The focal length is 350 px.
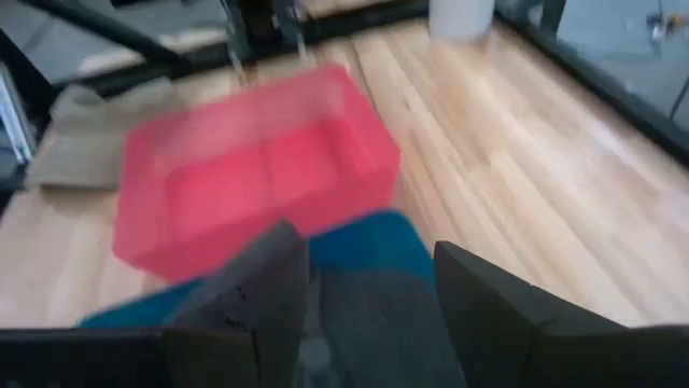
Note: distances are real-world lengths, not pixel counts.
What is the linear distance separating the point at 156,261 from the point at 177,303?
0.168ft

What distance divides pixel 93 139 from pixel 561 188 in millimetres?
532

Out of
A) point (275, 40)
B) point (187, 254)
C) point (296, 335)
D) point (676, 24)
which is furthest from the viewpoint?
point (676, 24)

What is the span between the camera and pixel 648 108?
36.0 centimetres

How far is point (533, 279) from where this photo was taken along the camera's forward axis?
282 mm

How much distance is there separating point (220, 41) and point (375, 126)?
0.408 meters

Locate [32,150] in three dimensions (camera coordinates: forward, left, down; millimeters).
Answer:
(501, 448, -66)

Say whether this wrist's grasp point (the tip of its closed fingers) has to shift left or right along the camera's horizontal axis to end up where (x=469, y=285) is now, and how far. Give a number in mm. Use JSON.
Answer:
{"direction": "right", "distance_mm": 20}

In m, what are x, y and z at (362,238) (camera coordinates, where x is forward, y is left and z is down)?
(0.267, -0.016, 0.032)

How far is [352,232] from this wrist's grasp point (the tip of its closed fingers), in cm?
15.3

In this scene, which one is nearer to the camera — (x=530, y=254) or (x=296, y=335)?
(x=296, y=335)

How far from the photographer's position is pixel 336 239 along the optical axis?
0.262 m

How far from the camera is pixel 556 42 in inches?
18.23

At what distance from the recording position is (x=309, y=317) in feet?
0.684

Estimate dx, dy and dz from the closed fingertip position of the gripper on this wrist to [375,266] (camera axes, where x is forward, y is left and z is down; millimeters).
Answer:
(162, -15, 36)

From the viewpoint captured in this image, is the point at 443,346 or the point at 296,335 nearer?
the point at 296,335

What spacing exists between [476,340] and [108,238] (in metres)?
0.411

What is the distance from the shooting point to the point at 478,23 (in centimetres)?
50.3

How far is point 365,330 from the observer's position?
0.212 meters

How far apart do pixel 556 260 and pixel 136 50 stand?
2.016 ft

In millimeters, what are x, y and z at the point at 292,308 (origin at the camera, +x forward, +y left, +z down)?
(81, 11, 26)

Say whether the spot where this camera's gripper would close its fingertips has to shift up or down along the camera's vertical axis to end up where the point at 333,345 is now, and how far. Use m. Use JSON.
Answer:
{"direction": "down", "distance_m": 0.069}

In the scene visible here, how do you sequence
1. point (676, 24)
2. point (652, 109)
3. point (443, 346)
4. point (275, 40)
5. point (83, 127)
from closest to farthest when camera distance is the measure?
point (443, 346), point (652, 109), point (83, 127), point (275, 40), point (676, 24)

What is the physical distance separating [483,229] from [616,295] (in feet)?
0.352

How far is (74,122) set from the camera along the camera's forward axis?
0.436 metres

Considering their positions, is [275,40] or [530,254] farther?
[275,40]

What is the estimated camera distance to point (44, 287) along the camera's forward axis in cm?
34.8
